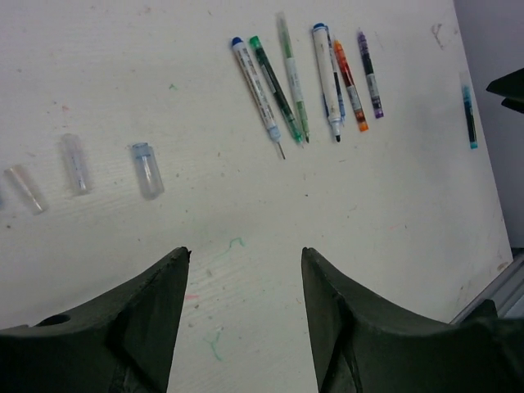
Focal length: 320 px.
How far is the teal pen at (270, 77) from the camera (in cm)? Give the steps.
True size ≈ 11.6 cm
Opposite edges: (252, 37), (301, 142)
Apparent size = √((301 − 252)² + (142 − 37)²) = 116 px
Distance = focal length × true size / apparent size = 320 × 11.6 / 116 = 32.0 cm
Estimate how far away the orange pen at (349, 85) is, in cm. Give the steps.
True size ≈ 11.4 cm
Opposite edges: (335, 40), (364, 130)
Apparent size = √((364 − 335)² + (130 − 40)²) = 95 px
Distance = focal length × true size / apparent size = 320 × 11.4 / 95 = 38.4 cm
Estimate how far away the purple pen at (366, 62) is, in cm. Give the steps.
True size ≈ 11.8 cm
Opposite edges: (359, 30), (379, 117)
Apparent size = √((379 − 359)² + (117 − 30)²) = 89 px
Distance = focal length × true size / apparent size = 320 × 11.8 / 89 = 42.4 cm
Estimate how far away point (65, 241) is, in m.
0.220
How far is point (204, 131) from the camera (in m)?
0.285
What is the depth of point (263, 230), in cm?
30.8
